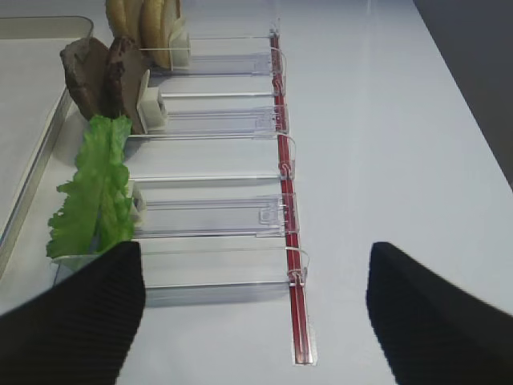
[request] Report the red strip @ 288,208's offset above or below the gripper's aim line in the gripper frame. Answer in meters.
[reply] Shift 0.081 m down.
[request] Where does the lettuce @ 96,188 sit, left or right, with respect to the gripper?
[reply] Should be left.
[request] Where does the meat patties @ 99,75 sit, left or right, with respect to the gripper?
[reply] Should be left.
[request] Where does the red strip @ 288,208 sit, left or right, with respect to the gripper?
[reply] Should be right.
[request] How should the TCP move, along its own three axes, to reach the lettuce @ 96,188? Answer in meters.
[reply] Move the gripper 0.106 m left, 0.033 m down and 0.137 m forward.
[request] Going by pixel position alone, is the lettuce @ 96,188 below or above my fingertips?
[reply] In the photo, the lettuce @ 96,188 is above the fingertips.
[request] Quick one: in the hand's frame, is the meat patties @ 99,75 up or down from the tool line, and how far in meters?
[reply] Estimate: 0.026 m up.
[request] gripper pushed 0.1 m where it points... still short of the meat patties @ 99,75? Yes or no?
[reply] yes
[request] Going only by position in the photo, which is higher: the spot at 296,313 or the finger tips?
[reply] In the photo, the finger tips appear higher than the spot at 296,313.
